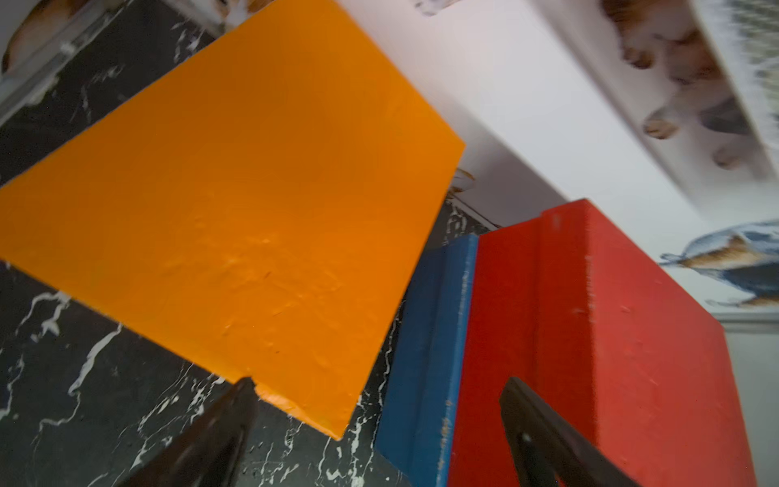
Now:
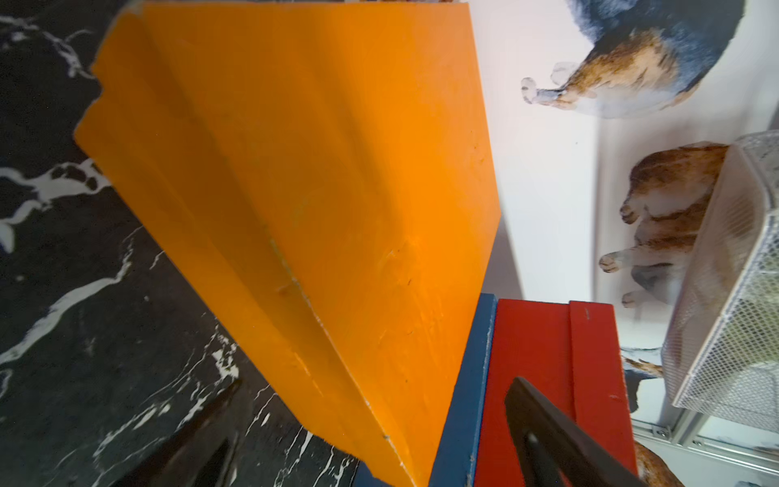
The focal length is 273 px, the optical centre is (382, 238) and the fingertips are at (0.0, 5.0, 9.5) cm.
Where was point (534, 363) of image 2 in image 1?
[506, 295]
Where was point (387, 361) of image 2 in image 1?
[241, 343]
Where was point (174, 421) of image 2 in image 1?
[184, 405]
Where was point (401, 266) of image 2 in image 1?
[249, 266]
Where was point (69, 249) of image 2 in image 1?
[85, 323]
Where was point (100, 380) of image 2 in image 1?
[128, 388]
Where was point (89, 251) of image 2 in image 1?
[97, 320]
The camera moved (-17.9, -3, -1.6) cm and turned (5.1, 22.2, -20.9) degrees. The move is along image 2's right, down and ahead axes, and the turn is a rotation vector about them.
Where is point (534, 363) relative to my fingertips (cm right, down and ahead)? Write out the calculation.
Same point in image 1: (506, 295)
Lens distortion: small
Corrected for the turn = (506, 295) rotated by (-5.1, -22.2, 20.9) degrees = (366, 336)
Parallax in x = 366 − 534 = -168 px
Pixels from centre = 366 − 382 = -16 px
Depth = (focal length × move right − pixels from centre × move ahead) / parallax = (273 × (-17.9) − (-16) × (-1.6)) / (-168) = (-4886.7 − 25.6) / (-168) = -4912.3 / (-168) = 29.2 cm
Right of the camera ≈ 16.3 cm
Down from the camera ≈ 12.6 cm
Offset = (right, down, depth) − fingertips = (16.3, 12.6, 29.2) − (0.0, 5.0, 9.5) = (16.3, 7.6, 19.7) cm
Would closing now pinch that exact spot? no
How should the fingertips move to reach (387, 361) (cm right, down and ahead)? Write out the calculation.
Same point in image 1: (241, 343)
Lens distortion: small
Corrected for the turn = (241, 343) rotated by (-5.1, -22.2, 20.9) degrees = (-1, 312)
Parallax in x = -1 − 387 = -388 px
Pixels from centre = -1 − 382 = -383 px
Depth = (focal length × move right − pixels from centre × move ahead) / parallax = (273 × (-17.9) − (-383) × (-1.6)) / (-388) = (-4886.7 − 612.8) / (-388) = -5499.5 / (-388) = 14.2 cm
Right of the camera ≈ 0.3 cm
Down from the camera ≈ 6.0 cm
Offset = (right, down, depth) − fingertips = (0.3, 6.0, 14.2) − (0.0, 5.0, 9.5) = (0.3, 1.0, 4.7) cm
Would closing now pinch that exact spot? no
